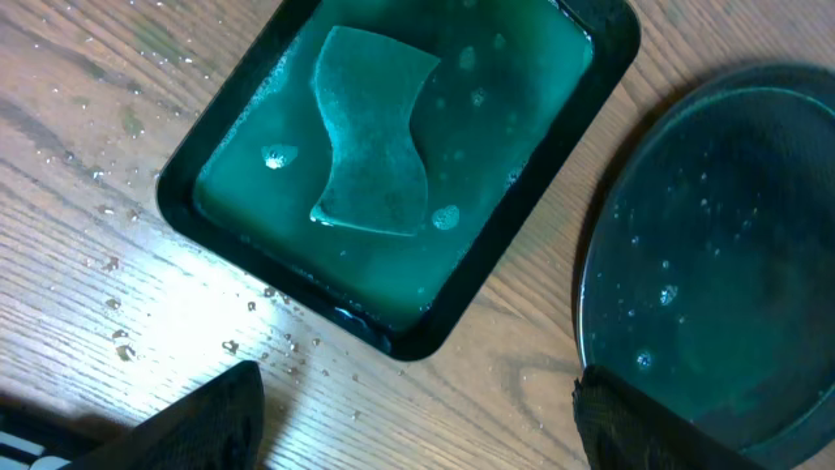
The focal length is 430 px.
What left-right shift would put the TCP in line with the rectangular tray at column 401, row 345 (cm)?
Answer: Left: 1.3 cm
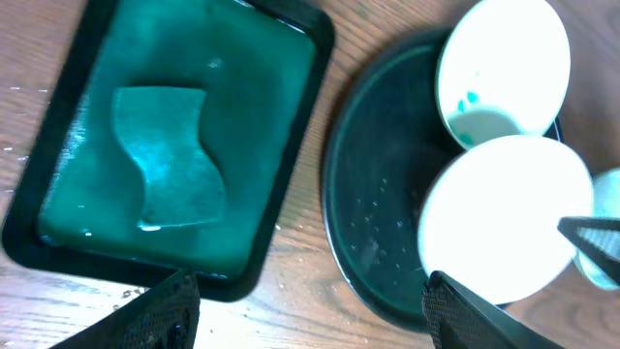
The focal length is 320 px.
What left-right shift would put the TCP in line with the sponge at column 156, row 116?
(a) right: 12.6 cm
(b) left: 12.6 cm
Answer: (b) left: 12.6 cm
